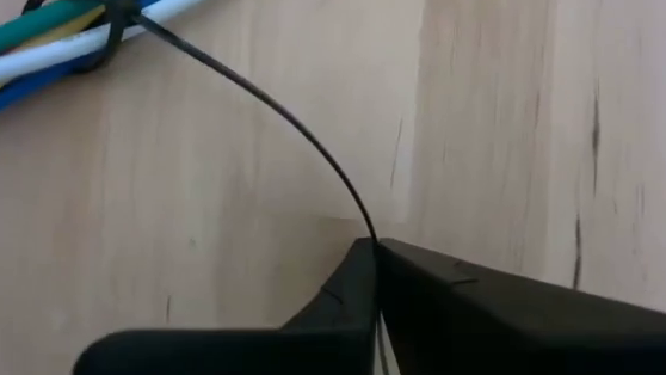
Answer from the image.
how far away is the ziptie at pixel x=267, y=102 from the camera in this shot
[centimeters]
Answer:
Estimated at 10.7cm.
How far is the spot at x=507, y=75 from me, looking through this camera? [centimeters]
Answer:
I'd estimate 11.5cm.
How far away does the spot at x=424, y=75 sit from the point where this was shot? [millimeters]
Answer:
That's 112mm.
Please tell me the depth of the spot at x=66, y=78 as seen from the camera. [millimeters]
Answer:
About 102mm.
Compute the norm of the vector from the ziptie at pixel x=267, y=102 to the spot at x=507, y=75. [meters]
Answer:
Somewhere around 0.071m.
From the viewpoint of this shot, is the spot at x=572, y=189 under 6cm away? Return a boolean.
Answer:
False
